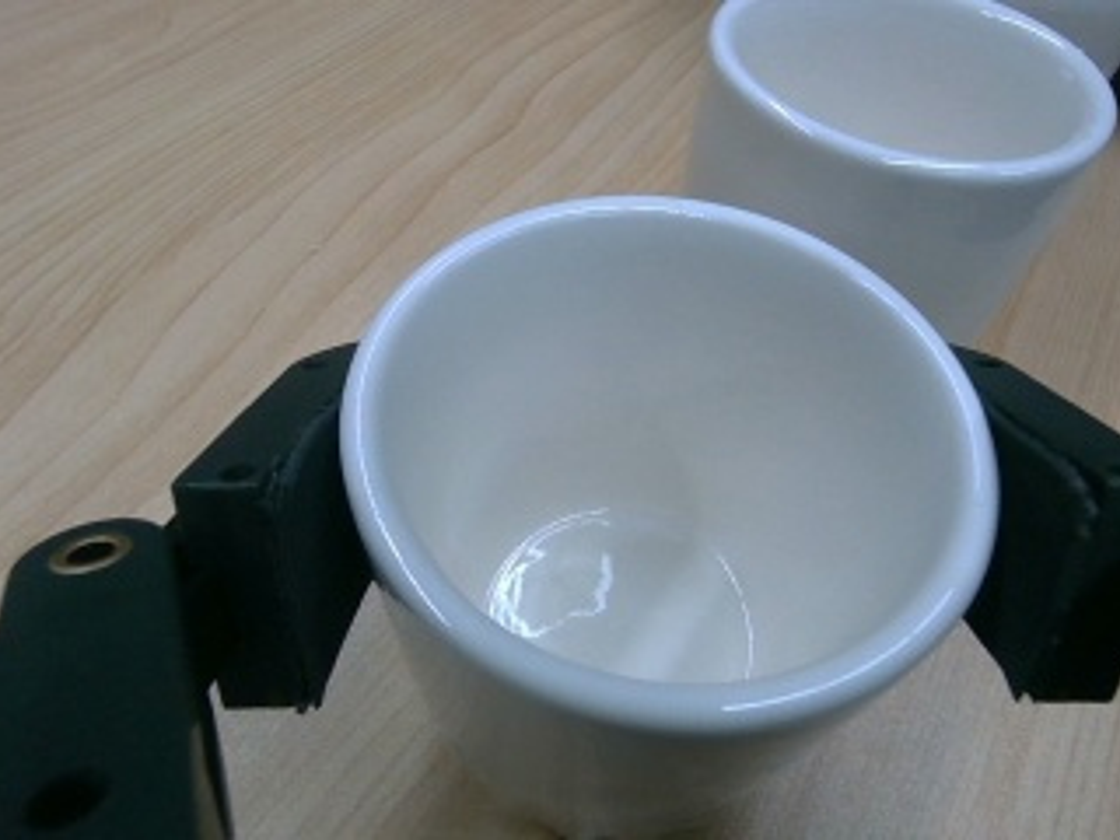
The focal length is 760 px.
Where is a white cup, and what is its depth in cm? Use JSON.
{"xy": [670, 467], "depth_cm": 11.9}
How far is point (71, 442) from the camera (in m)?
0.148
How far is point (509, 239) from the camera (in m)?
0.092
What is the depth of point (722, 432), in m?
0.110
